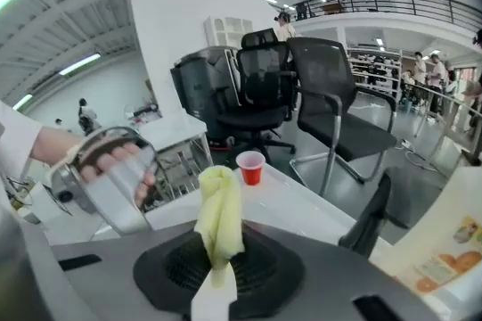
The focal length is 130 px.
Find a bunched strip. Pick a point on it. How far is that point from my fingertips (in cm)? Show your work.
Where the fingertips would meet: at (216, 215), depth ~ 10.7 cm
Bunched strip: at (220, 218), depth ~ 8.6 cm
Ahead = object depth - fingertip depth = 8.6 - 10.7 = -2.1 cm
Right of the fingertips ~ 0.4 cm
Down from the fingertips ~ -0.8 cm
Distance = sqrt(ahead**2 + right**2 + down**2) = sqrt((-2.1)**2 + 0.4**2 + (-0.8)**2) = 2.3 cm
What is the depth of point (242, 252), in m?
0.075
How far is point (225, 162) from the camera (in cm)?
126.6
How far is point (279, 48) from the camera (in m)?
0.928
